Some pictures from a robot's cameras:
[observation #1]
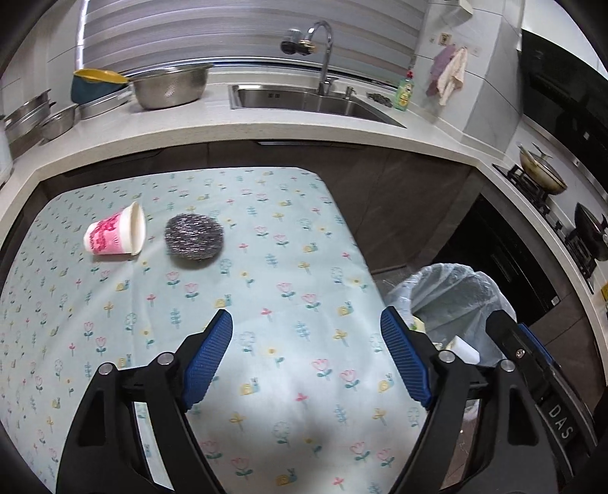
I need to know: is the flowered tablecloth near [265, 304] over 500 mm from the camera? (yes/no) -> No.
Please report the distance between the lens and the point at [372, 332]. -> About 244 mm.
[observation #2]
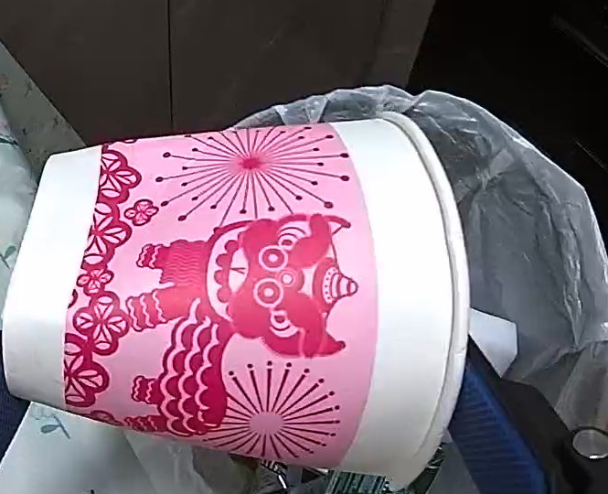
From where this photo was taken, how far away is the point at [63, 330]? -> About 91 mm.
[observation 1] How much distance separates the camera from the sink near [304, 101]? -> About 864 mm.
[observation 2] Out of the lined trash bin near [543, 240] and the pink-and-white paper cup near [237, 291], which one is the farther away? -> The lined trash bin.
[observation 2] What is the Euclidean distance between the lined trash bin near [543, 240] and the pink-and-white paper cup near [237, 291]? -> About 259 mm.
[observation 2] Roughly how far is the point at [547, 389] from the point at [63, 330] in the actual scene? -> About 260 mm.
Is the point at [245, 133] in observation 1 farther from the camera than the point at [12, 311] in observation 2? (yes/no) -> Yes.
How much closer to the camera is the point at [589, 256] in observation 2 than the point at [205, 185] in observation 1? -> 104 mm.
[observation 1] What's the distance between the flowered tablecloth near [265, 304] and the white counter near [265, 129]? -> About 388 mm.
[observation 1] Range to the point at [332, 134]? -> About 521 mm.
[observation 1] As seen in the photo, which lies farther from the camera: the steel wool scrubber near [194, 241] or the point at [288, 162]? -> The point at [288, 162].
